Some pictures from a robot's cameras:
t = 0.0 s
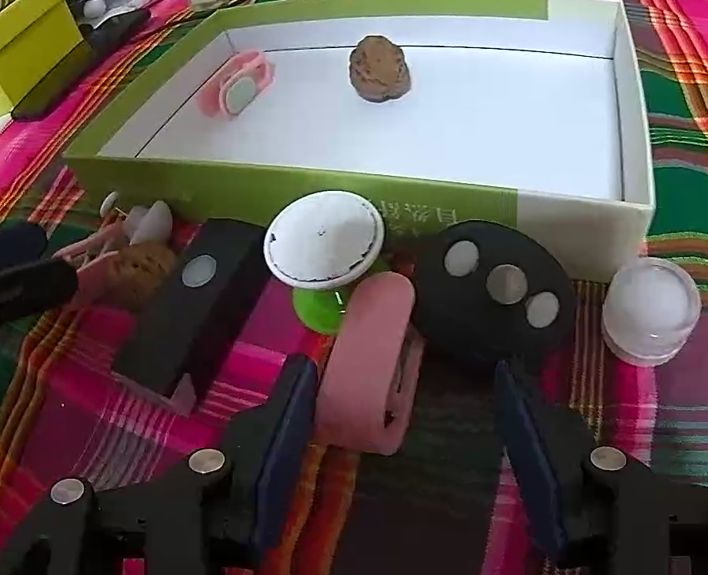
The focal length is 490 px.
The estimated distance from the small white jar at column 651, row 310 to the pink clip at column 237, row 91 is 216 mm.
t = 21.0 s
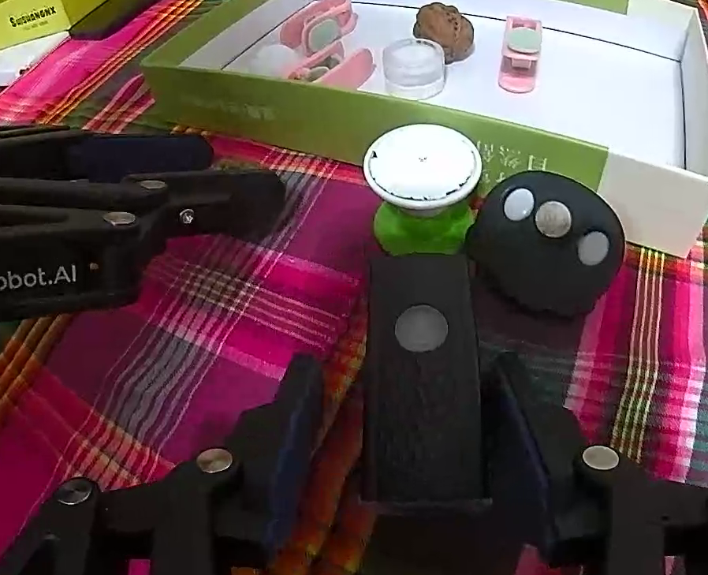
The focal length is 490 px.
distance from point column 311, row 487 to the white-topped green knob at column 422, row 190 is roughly 84 mm
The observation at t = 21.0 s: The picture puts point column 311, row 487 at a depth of 118 mm.
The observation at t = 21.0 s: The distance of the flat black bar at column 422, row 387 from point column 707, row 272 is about 107 mm.
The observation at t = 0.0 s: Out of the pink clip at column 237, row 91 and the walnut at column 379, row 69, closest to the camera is the walnut.
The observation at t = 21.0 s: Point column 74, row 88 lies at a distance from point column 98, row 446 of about 268 mm.
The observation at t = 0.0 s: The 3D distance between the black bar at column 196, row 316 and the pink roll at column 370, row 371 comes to 58 mm.
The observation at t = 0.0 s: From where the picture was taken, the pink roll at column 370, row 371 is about 117 mm away.
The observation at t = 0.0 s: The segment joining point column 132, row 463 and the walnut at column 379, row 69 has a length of 186 mm.
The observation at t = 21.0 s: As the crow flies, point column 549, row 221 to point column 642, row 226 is 39 mm.
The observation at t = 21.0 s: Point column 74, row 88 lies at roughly 283 mm from the camera.
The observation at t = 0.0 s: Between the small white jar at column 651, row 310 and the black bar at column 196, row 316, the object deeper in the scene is the black bar.
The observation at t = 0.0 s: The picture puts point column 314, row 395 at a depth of 114 mm.
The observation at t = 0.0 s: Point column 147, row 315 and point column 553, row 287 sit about 123 mm from each other.
